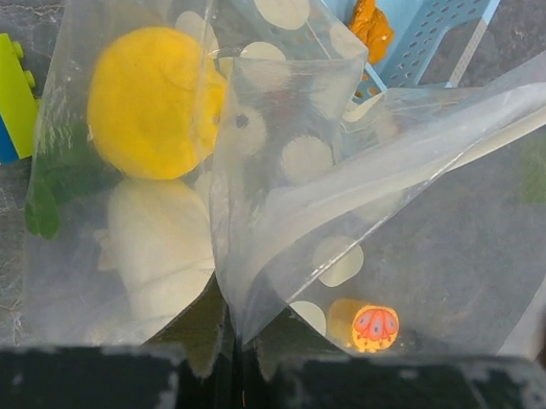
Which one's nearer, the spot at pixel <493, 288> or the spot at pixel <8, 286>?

spot at pixel <8, 286>

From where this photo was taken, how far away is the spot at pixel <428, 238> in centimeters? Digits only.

50.6

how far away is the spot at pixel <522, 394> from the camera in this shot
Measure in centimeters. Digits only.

3.3

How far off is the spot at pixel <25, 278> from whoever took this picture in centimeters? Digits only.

26.3

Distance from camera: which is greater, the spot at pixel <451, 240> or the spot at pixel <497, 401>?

spot at pixel <451, 240>

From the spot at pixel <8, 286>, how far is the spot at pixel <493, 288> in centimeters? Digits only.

55.7

